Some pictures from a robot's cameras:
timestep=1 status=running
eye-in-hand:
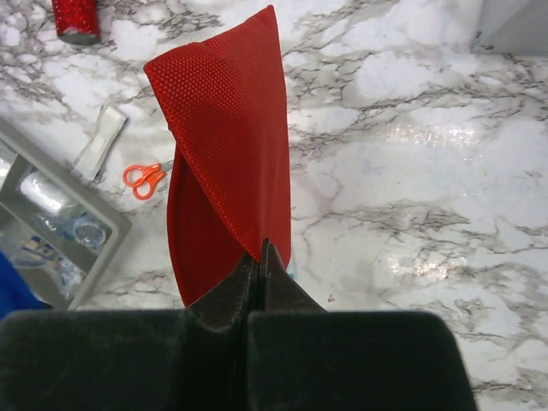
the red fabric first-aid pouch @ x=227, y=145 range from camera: 107 mm
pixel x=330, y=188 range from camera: 336 mm
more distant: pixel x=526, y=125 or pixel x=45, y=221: pixel x=45, y=221
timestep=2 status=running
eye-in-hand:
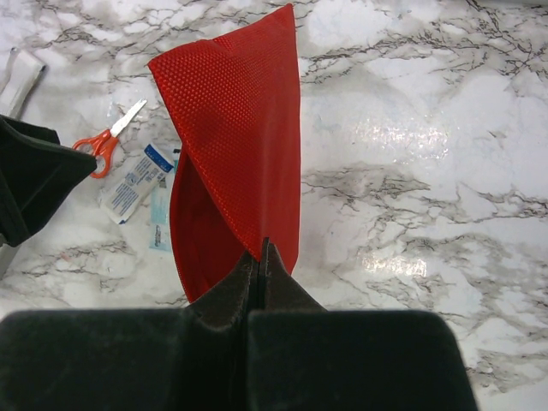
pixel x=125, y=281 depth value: 335 mm
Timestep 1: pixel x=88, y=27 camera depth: 335 mm
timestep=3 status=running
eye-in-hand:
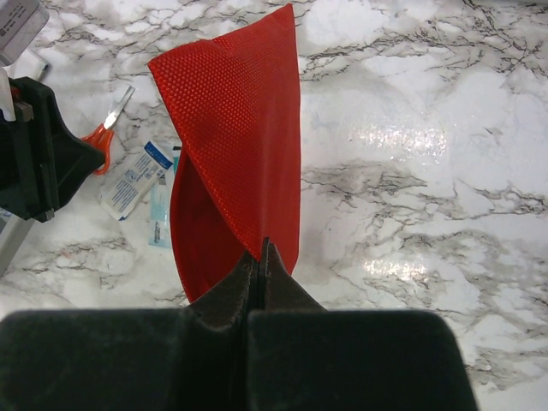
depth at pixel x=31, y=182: 224 mm
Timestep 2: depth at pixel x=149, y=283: 332 mm
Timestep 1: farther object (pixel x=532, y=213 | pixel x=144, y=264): pixel x=144, y=264
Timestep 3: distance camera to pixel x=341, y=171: 295 mm
